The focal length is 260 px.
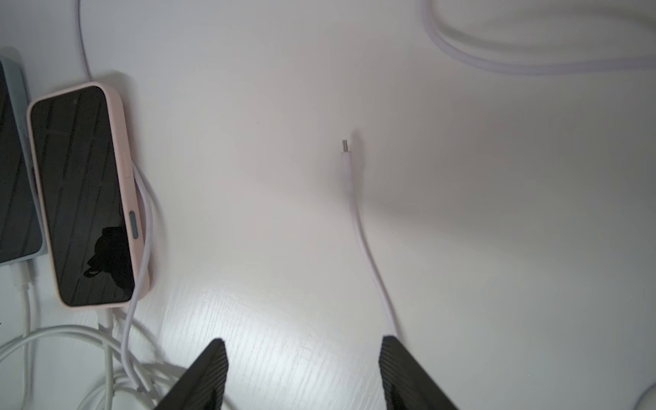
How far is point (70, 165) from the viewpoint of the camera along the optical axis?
179 mm

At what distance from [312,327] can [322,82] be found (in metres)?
0.16

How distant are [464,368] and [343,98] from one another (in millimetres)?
187

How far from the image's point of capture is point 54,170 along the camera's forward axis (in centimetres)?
18.0

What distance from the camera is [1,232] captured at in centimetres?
18.5

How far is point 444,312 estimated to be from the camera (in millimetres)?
177

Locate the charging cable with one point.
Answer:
(359, 229)

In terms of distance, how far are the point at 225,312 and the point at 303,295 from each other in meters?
0.06

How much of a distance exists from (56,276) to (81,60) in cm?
16.2

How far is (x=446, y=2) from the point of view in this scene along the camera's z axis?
0.18 m

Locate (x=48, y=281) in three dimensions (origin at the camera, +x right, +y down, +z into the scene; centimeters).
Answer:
(-23.2, 6.0, 19.0)

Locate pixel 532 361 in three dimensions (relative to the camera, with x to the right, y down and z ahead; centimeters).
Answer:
(12.9, 9.3, 17.5)

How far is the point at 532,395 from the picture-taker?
0.573 feet

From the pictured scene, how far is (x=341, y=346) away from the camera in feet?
0.59

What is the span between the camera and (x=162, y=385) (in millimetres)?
184
